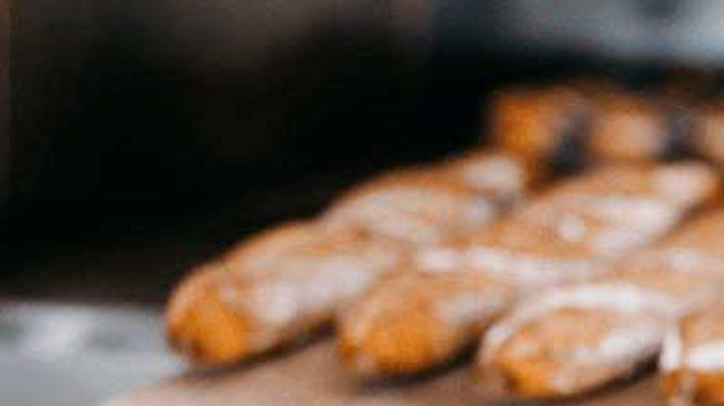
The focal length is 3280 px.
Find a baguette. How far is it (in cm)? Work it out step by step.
Pixel: (517, 265)
Edge pixels: (343, 355), (706, 167)
Apparent span = sqrt((706 - 343)^2 + (355 - 167)^2) = 409 px
Real span ≈ 27.0 cm
Depth = focal length * real span / apparent span = 3280 * 27.0 / 409 = 216.5 cm
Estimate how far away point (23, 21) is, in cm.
224.1
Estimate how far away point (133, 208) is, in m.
2.409
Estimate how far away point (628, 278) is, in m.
2.107
